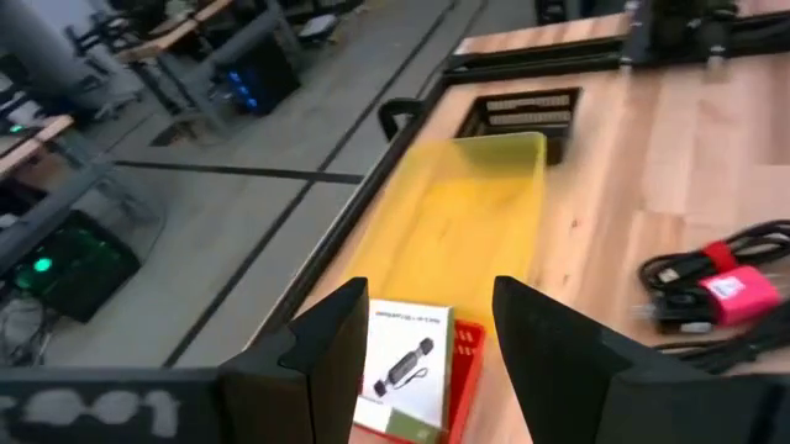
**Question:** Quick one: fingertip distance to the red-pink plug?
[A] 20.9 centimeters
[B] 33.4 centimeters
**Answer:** B

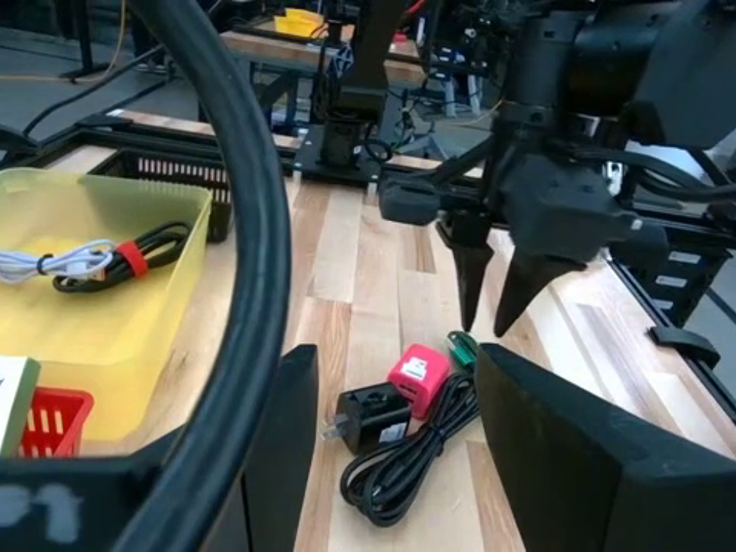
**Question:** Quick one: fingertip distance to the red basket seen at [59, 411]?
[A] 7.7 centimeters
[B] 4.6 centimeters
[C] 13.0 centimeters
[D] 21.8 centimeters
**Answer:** D

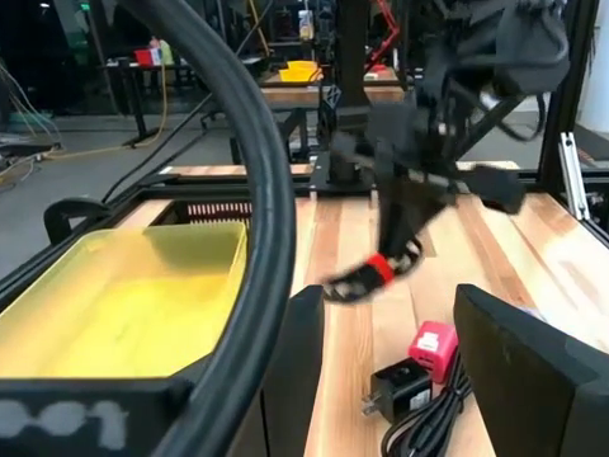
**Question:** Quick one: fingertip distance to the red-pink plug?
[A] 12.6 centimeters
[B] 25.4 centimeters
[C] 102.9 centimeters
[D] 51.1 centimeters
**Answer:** B

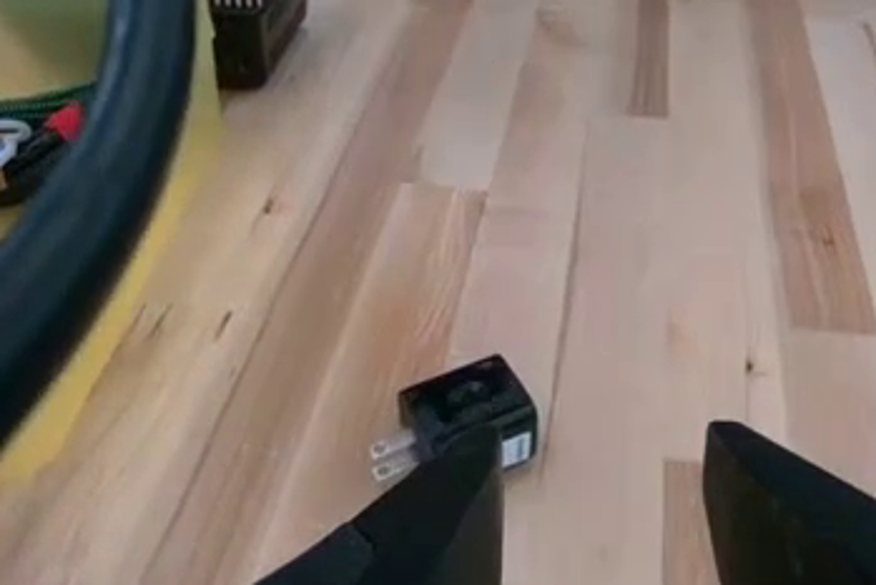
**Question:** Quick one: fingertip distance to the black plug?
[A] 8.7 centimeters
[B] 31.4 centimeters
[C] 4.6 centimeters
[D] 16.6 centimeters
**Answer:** D

